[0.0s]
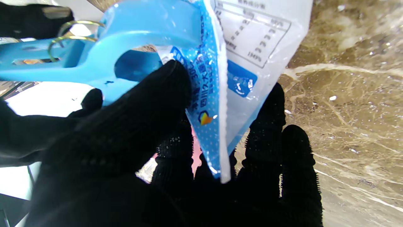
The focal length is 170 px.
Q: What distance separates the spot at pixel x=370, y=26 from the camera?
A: 8.1cm
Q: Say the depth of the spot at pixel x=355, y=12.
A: 8.0cm
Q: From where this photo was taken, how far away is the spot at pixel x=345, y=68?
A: 10.3cm
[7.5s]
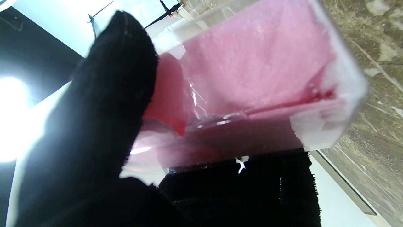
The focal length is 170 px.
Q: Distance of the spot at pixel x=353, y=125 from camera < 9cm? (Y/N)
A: N
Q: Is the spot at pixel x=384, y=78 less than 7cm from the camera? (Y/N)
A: N
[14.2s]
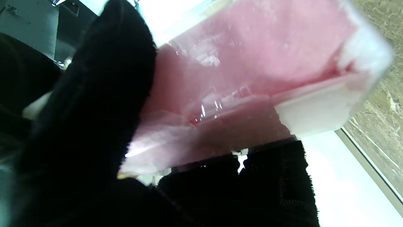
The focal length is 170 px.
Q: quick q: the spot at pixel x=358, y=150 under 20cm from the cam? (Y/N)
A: N
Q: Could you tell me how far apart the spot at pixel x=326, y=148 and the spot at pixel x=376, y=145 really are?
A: 16.5cm
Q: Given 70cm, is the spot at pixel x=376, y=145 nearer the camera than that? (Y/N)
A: Y
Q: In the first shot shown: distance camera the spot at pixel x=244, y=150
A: 31.3cm
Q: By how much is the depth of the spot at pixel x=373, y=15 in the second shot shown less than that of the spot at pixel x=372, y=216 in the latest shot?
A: 25.0cm
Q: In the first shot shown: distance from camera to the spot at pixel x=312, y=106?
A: 14.0cm
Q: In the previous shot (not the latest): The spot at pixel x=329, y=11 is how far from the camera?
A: 15.1cm
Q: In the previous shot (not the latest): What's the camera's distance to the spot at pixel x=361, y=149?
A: 23.5cm
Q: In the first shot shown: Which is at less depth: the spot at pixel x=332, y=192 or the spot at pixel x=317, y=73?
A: the spot at pixel x=317, y=73
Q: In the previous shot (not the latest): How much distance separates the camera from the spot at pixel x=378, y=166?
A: 22.6cm
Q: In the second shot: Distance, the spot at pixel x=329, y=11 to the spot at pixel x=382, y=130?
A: 13.7cm
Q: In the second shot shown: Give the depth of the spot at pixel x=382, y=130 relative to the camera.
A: 18.0cm
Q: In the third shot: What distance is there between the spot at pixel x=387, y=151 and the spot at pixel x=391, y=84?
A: 15.1cm
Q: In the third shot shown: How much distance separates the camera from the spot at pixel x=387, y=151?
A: 27.7cm
